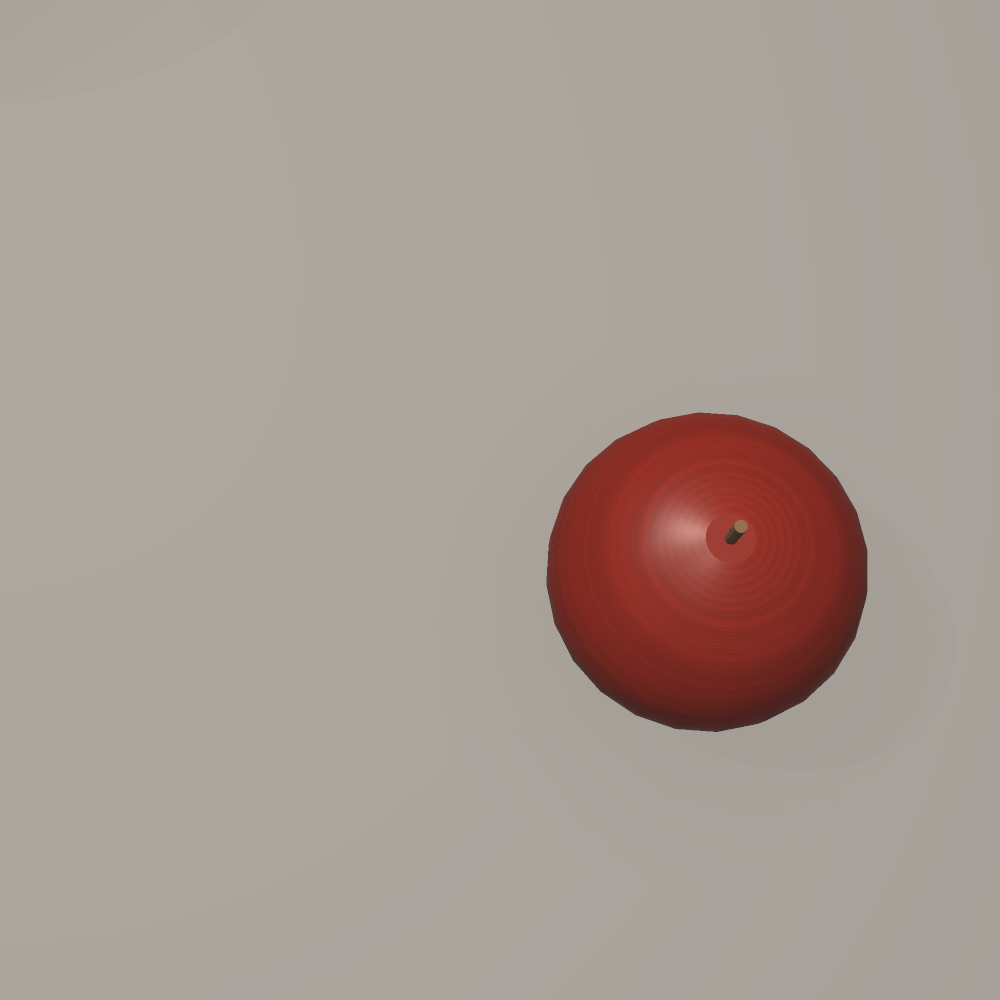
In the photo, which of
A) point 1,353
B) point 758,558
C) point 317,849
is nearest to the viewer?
point 758,558

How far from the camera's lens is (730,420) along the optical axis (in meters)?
0.268

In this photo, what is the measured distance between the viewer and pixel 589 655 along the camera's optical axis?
265 mm

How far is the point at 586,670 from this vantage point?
10.73 inches

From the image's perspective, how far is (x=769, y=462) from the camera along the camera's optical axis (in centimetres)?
25.7

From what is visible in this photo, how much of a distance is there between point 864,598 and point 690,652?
0.043 metres

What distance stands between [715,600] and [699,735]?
0.066 meters

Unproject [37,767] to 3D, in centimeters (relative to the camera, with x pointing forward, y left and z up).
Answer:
(29.9, 10.9, -6.3)

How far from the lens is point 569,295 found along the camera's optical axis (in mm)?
330

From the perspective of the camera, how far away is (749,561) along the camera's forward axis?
0.248 meters

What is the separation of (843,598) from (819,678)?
0.018m

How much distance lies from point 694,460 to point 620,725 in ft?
0.255

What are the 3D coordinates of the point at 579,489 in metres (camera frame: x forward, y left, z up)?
(0.270, -0.017, 0.002)

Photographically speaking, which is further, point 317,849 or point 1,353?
point 1,353

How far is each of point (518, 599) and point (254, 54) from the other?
16.7cm

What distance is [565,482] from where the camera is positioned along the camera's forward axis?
0.318 meters

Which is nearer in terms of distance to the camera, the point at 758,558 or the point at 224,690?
the point at 758,558

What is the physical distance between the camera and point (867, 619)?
0.310 meters

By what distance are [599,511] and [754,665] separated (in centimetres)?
4.4

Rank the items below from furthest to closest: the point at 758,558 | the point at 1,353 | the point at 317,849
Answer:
the point at 1,353, the point at 317,849, the point at 758,558

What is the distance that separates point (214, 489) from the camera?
1.038 feet

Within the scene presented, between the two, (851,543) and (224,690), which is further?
(224,690)

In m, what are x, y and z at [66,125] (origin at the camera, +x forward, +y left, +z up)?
(0.342, 0.117, 0.101)
